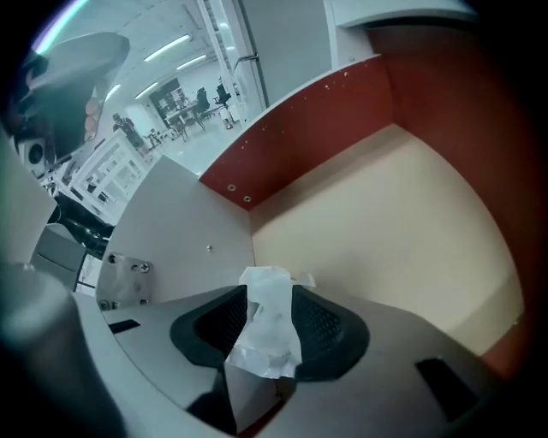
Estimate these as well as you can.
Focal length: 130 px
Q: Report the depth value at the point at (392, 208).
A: roughly 11.2 cm
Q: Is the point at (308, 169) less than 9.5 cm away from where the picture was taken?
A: no
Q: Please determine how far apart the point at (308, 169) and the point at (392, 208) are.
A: roughly 12.4 cm
